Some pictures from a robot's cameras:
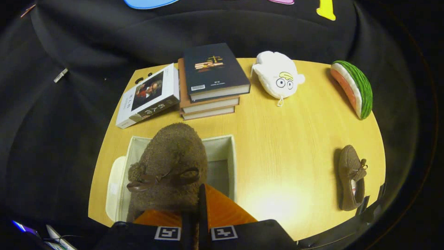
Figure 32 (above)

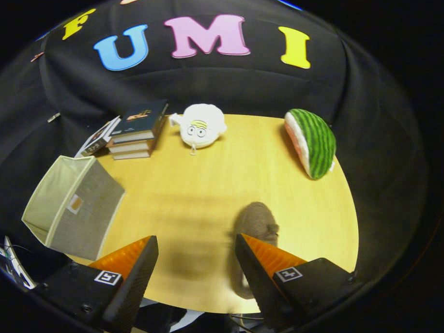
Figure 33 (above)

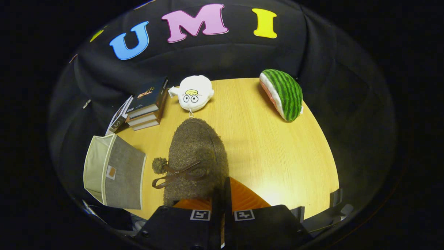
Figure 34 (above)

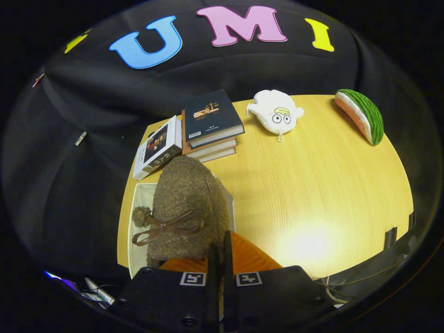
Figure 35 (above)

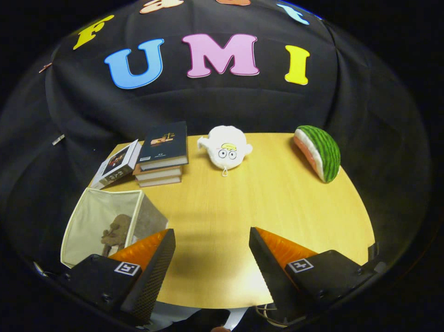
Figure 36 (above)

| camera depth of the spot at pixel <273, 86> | 66.6 cm |
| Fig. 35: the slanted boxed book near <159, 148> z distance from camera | 47.2 cm |
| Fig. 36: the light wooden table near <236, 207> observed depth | 42.9 cm |
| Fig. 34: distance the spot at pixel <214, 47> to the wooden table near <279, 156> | 70.8 cm |
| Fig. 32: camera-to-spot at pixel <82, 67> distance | 49.9 cm |
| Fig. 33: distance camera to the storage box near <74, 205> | 21.1 cm |
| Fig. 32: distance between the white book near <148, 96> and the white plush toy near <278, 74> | 41.4 cm |
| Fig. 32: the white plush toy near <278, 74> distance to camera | 43.4 cm |
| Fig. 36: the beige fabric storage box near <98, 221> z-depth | 28.7 cm |
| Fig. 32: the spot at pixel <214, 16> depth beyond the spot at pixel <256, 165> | 9.7 cm |
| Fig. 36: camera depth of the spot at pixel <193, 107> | 71.0 cm |
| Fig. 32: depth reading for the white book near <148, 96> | 42.4 cm |
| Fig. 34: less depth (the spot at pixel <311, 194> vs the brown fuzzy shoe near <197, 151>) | the brown fuzzy shoe near <197, 151> |
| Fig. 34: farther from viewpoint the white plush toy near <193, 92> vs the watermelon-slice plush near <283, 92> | the white plush toy |
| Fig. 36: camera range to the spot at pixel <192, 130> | 80.7 cm |
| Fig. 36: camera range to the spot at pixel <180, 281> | 25.6 cm |
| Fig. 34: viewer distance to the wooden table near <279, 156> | 33.9 cm |
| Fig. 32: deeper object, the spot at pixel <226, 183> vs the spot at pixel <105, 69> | the spot at pixel <105, 69> |
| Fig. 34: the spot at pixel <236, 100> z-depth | 53.2 cm |
